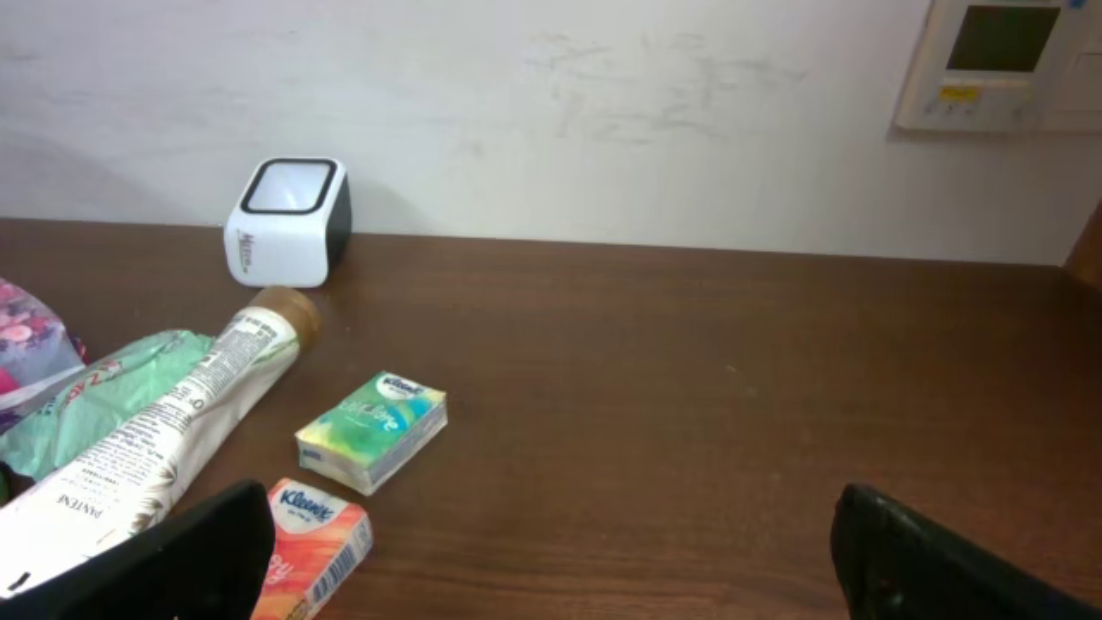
What's the green tissue pack at (357, 445)'s width?
0.073 metres
dist the green tissue pack at (357, 445) to the white tube at (112, 491)?
0.113 metres
Report the point-to-point distance between the orange pack at (322, 526) and the white barcode scanner at (288, 226).
0.310 metres
